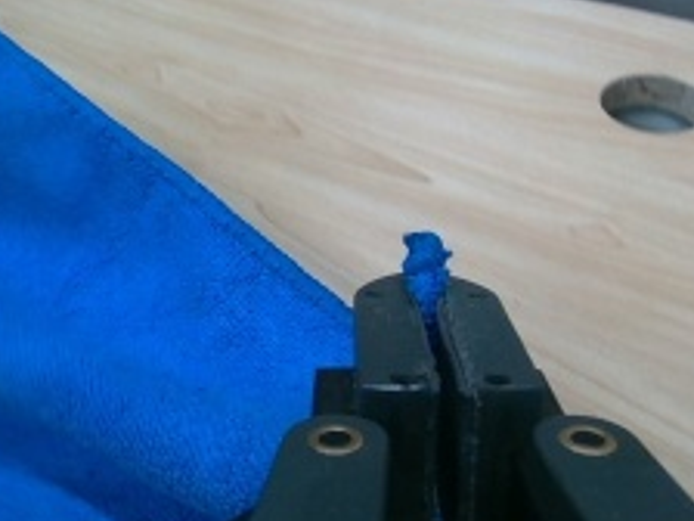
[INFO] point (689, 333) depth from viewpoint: 0.225 m.
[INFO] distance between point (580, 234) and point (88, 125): 0.181 m.
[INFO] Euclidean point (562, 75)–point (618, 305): 0.151 m.
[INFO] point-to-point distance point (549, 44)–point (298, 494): 0.351 m.
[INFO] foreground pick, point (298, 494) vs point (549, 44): Point (298, 494).
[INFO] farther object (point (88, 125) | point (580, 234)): Point (580, 234).
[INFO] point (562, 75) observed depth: 0.341 m.
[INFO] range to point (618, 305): 0.237 m.
